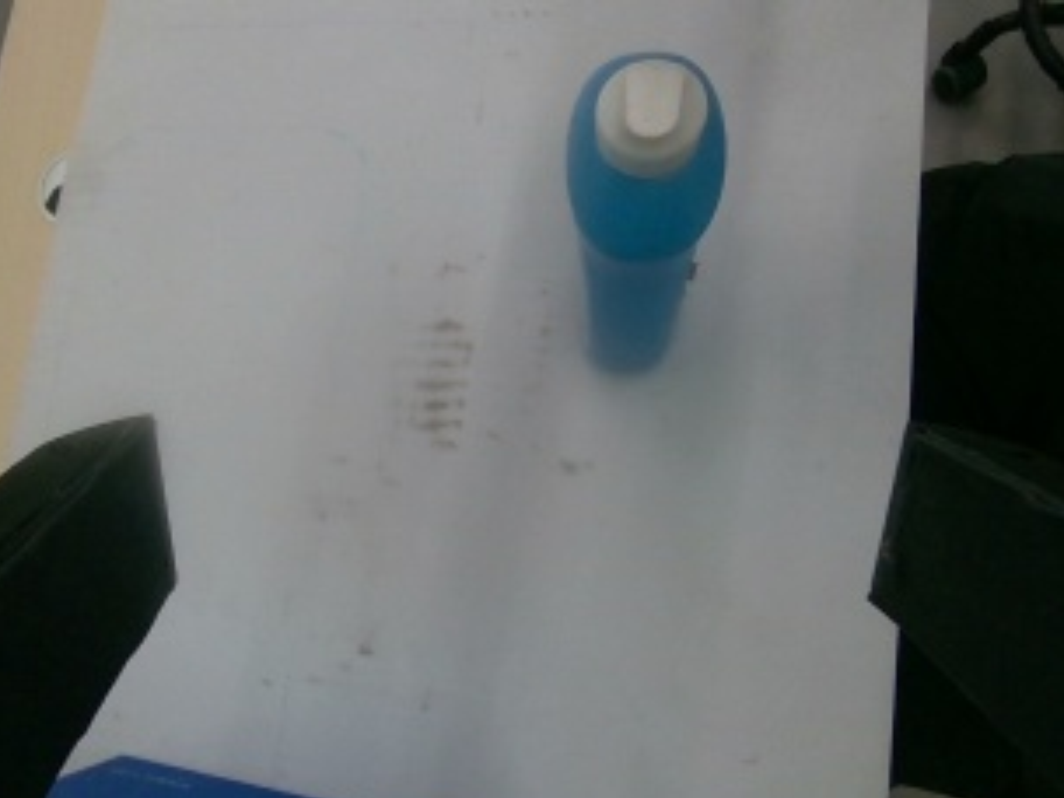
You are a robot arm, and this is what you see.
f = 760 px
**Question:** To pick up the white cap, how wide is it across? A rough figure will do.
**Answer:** roughly 32 mm

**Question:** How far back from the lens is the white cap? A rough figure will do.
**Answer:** roughly 219 mm

